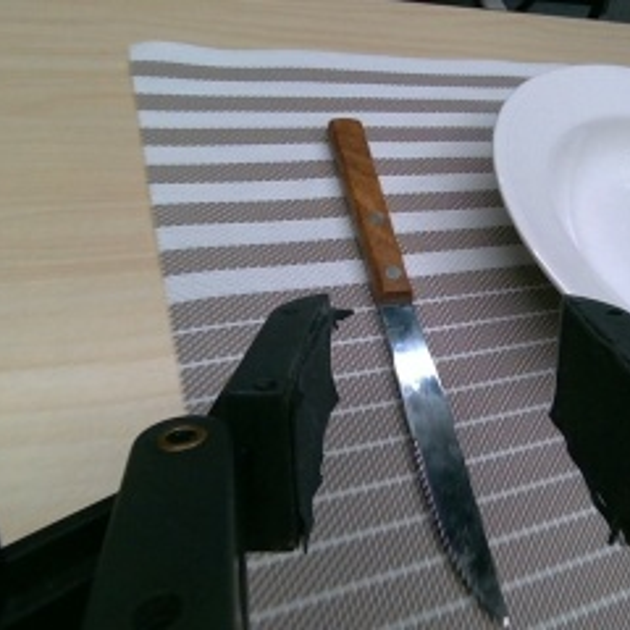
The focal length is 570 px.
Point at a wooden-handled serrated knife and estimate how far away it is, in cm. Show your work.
Pixel: (408, 326)
Edge pixels: (394, 380), (434, 368)
Size in pixels = √((434 − 394)² + (380 − 368)²) = 42 px
Real size ≈ 1.5 cm
Distance = focal length × real size ÷ size in pixels = 570 × 1.5 ÷ 42 = 20.4 cm
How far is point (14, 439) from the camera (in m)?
0.156
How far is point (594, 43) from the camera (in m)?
0.388
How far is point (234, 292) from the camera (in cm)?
20.0
